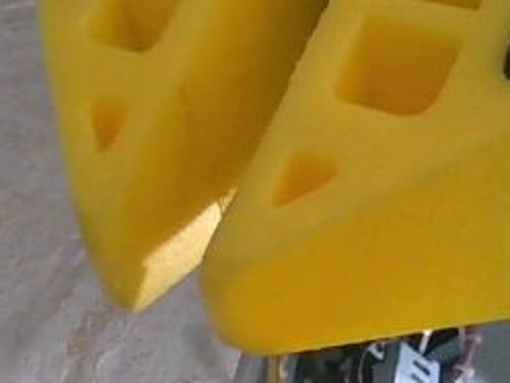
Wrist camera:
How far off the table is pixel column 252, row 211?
27.6 cm
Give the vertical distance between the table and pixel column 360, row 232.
28.2 cm
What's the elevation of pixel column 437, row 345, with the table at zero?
0.0 cm
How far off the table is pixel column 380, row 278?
27.8 cm
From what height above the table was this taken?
32.5 cm
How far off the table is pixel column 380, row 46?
28.8 cm
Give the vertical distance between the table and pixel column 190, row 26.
27.3 cm
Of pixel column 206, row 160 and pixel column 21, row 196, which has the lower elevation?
pixel column 21, row 196
